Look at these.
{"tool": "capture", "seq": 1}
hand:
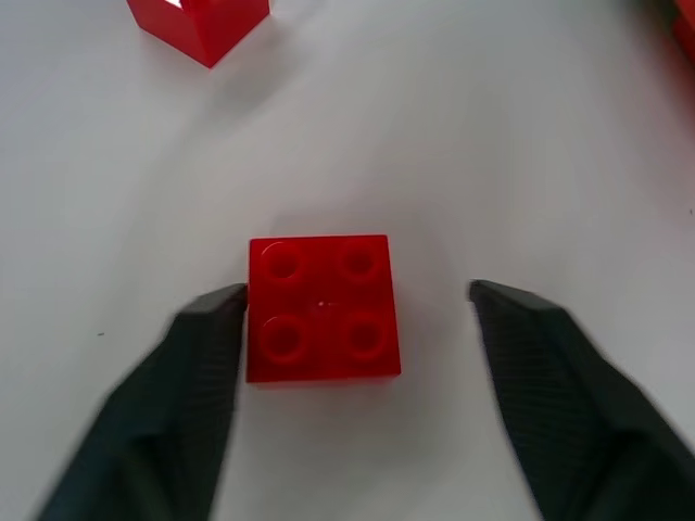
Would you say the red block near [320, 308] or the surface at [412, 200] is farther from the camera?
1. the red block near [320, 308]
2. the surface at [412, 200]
2.

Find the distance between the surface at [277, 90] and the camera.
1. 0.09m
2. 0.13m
2.

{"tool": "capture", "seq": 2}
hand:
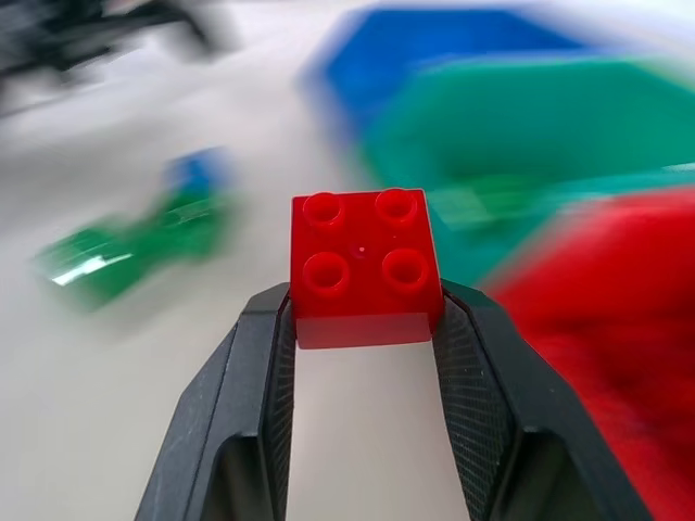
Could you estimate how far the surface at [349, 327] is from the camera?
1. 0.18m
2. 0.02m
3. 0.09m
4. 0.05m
3.

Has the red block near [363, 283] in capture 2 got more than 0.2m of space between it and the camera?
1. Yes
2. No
2.

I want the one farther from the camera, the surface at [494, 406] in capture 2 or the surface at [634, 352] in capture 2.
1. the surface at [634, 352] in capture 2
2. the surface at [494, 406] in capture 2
1.

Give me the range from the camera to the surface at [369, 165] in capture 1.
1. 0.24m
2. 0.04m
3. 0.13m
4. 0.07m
3.

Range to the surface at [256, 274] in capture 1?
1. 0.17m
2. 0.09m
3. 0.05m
2.

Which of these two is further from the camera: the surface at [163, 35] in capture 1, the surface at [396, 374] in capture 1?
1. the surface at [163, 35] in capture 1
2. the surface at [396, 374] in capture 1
1.

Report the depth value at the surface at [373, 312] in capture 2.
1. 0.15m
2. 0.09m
2.

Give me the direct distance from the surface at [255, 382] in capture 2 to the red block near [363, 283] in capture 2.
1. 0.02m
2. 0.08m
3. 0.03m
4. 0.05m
3.

